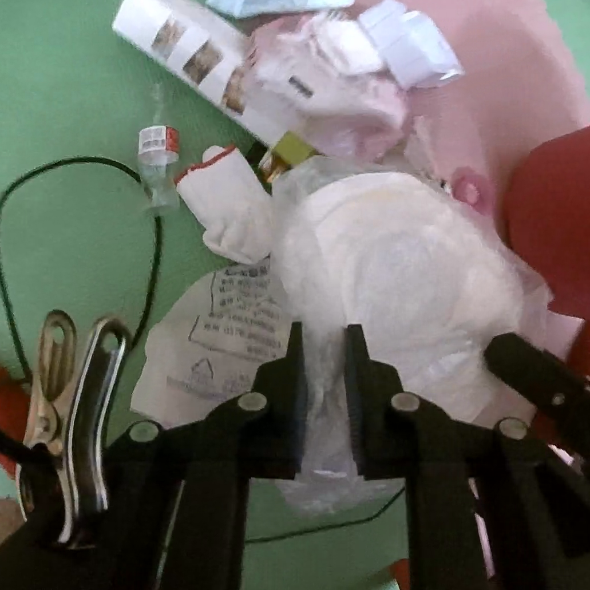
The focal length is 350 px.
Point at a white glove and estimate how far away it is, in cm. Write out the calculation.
Position in the image: (220, 190)
Endpoints: (199, 163), (263, 257)
Apparent size = √((263 − 199)² + (257 − 163)²) = 114 px
Actual size ≈ 8.1 cm
Distance = focal length × actual size / apparent size = 350 × 8.1 / 114 = 24.9 cm
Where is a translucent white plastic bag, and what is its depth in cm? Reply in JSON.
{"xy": [376, 249], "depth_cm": 15.1}
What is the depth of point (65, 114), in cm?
22.4
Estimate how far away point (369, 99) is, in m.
0.200
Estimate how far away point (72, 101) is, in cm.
22.6
